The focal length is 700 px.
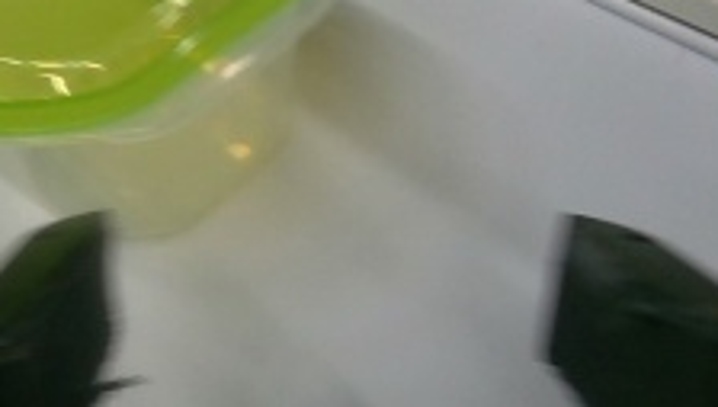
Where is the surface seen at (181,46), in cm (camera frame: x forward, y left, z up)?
(11.8, 3.1, 2.7)

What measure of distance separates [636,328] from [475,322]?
3.10 inches

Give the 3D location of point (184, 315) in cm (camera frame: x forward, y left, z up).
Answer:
(15.7, 4.1, -2.6)

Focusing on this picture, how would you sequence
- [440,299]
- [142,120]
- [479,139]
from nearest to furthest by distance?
[142,120] → [440,299] → [479,139]

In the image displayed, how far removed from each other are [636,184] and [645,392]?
0.11m

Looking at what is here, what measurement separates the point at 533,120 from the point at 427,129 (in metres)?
0.03

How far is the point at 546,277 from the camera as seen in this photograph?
161 millimetres

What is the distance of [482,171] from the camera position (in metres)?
0.18

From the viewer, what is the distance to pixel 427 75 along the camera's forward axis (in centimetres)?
19.8

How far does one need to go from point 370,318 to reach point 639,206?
68 millimetres

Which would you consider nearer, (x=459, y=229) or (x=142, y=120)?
(x=142, y=120)

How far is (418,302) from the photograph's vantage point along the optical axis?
0.16 meters

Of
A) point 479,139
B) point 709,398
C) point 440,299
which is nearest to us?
point 709,398

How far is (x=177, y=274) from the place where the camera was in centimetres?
16.4

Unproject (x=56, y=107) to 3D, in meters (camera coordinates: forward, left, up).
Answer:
(0.113, 0.052, 0.017)

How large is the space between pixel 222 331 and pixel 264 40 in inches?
2.66

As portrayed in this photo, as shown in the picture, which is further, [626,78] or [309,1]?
[626,78]

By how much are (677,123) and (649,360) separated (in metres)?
0.12

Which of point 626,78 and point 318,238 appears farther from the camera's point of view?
point 626,78

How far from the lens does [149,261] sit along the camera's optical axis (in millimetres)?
166

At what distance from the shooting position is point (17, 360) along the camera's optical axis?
0.06 m

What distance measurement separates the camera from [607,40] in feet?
0.67

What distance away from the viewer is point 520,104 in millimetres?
191
